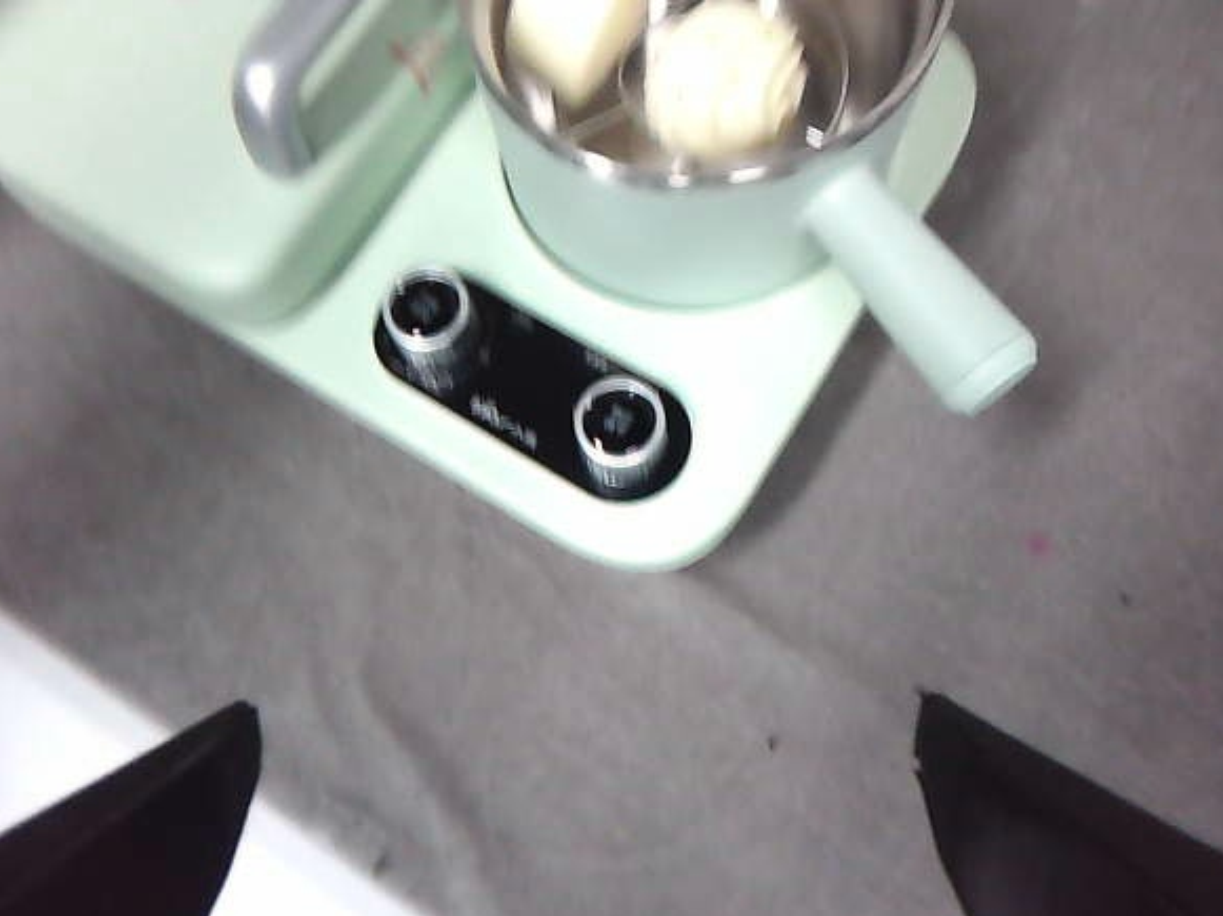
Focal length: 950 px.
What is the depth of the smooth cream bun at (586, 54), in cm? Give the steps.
Real size ≈ 4.0 cm
Opposite edges: (514, 54), (626, 54)
Apparent size = 626 − 514 = 112 px
Depth = focal length × real size ÷ apparent size = 950 × 4.0 ÷ 112 = 33.9 cm
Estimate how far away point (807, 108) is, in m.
0.334
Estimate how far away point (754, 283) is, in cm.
34.6
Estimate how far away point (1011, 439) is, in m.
0.401
